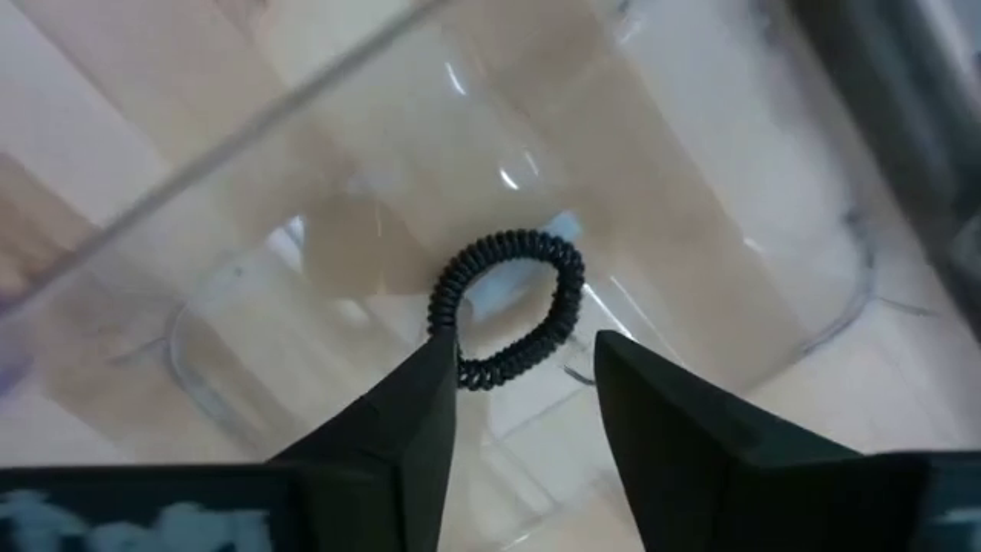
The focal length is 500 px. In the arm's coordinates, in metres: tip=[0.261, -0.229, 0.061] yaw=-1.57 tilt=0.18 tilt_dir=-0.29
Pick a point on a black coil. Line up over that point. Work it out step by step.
Black coil: at (506, 307)
Where the gripper would land: (507, 287)
Gap right in the picture ~ 0.000 m
Gap up in the picture ~ -0.007 m
Picture right, in the arm's axes = (cos(yaw), sin(yaw)) = (cos(-1.57), sin(-1.57)) = (0.001, -1.000)
Picture up, in the arm's axes = (-sin(yaw), cos(yaw)) = (1.000, 0.001)
Move = gap right * picture right + gap up * picture up = 0.000 * (0.001, -1.000) + (-0.007) * (1.000, 0.001) = (-0.007, 0.000) m
Goal = tip + move = (0.261, -0.229) + (-0.007, 0.000) = (0.254, -0.229) m
Distance to move = sqrt((-0.007)**2 + 0.000**2) = 0.007 m
Lined up before moving (within 0.02 m)? 0.007 < 0.02, so yes
